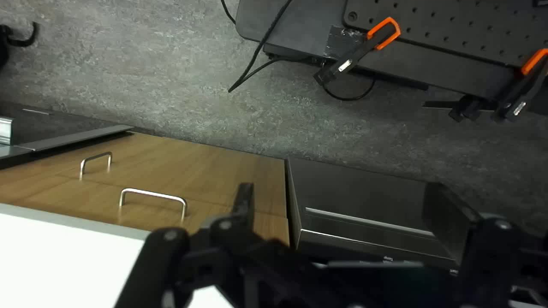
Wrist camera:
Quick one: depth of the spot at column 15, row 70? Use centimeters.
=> The spot at column 15, row 70 sits about 128.6 centimeters away.
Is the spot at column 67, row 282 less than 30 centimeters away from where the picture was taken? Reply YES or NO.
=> NO
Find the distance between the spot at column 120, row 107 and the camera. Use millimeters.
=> Close to 1304 millimeters.
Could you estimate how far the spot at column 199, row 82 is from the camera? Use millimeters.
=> Approximately 1277 millimeters.
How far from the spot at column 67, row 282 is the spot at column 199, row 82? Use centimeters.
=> They're about 98.3 centimeters apart.
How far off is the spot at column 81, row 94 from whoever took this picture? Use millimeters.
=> Approximately 1299 millimeters.
